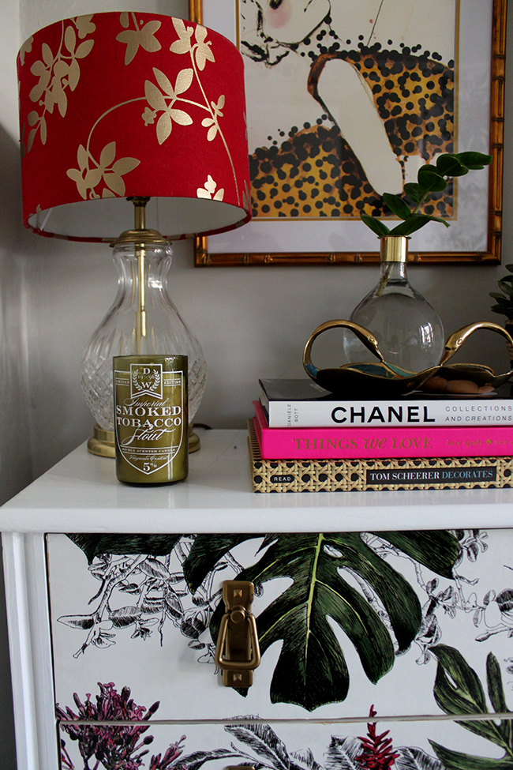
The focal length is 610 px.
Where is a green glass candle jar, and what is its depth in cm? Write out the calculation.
Location: (151, 418)
Opposite edges: (149, 355), (152, 483)
Size in pixels = √((152 − 149)² + (483 − 355)²) = 128 px
Actual size ≈ 12.2 cm
Distance from the camera = focal length × actual size / size in pixels = 610 × 12.2 / 128 = 58.1 cm
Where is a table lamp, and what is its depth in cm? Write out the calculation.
Location: (134, 170)
Opposite edges: (112, 454), (128, 12)
Size in pixels = √((128 − 112)² + (454 − 12)²) = 442 px
Actual size ≈ 43.5 cm
Distance from the camera = focal length × actual size / size in pixels = 610 × 43.5 / 442 = 60.0 cm
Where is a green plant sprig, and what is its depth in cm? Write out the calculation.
Location: (425, 190)
Opposite edges: (376, 233), (481, 152)
Size in pixels = √((481 − 376)² + (233 − 152)²) = 133 px
Actual size ≈ 15.0 cm
Distance from the camera = focal length × actual size / size in pixels = 610 × 15.0 / 133 = 68.8 cm
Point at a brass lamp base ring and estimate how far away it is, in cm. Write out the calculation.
Location: (108, 444)
Opposite edges: (87, 443), (199, 440)
Size in pixels = √((199 − 87)² + (443 − 440)²) = 112 px
Actual size ≈ 13.2 cm
Distance from the camera = focal length × actual size / size in pixels = 610 × 13.2 / 112 = 71.9 cm
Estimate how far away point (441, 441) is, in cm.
58.7
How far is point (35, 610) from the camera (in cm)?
54.5
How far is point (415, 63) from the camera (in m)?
0.824
